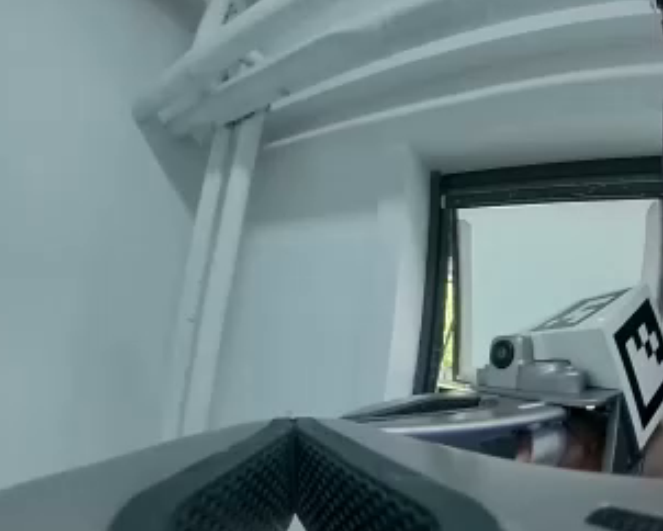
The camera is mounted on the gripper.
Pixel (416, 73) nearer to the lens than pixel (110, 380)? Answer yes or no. Yes
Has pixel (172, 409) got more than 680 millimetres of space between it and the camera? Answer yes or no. Yes
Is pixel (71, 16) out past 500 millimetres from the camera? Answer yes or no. Yes
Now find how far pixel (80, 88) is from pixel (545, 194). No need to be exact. 2049 millimetres
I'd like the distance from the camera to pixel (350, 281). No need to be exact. 1184 millimetres
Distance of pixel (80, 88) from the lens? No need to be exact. 1178 millimetres
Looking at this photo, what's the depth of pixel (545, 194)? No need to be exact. 1136 millimetres
